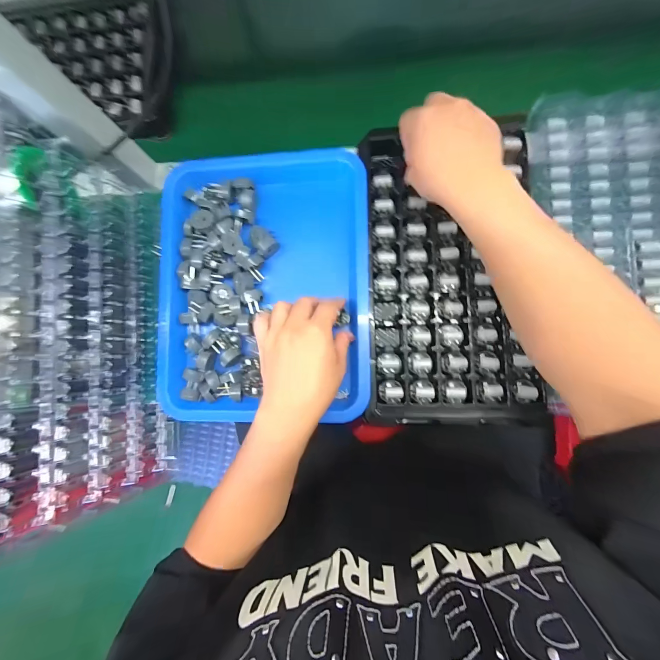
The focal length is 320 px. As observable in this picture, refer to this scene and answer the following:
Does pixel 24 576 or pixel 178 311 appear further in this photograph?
pixel 24 576

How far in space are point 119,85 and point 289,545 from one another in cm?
64.0

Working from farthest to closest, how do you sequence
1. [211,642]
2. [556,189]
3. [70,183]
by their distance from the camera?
[556,189] → [70,183] → [211,642]

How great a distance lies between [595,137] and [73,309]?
2.033 feet

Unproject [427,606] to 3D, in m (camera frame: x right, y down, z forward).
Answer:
(0.072, 0.205, 0.237)

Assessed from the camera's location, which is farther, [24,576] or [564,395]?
[24,576]

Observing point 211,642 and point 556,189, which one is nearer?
point 211,642

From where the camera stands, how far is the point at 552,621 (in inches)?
7.84

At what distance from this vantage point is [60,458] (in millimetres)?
297

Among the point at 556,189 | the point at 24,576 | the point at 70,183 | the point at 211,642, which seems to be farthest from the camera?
the point at 24,576

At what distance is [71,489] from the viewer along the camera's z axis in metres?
0.30

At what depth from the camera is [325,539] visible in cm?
32.2

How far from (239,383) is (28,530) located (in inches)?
8.54

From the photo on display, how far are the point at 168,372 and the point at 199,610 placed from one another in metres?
0.24

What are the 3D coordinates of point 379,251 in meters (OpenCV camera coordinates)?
(0.061, -0.098, 0.398)

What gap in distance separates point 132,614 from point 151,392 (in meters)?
0.22

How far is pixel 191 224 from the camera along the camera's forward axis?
40.4 cm

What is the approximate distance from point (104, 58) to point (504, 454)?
781 millimetres

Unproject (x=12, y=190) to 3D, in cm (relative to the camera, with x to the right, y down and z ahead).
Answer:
(-27.5, -12.0, 27.6)

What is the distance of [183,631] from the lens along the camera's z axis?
25.6cm

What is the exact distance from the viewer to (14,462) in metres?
0.26

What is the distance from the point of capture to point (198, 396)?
1.313 feet

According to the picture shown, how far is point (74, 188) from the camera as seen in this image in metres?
0.33
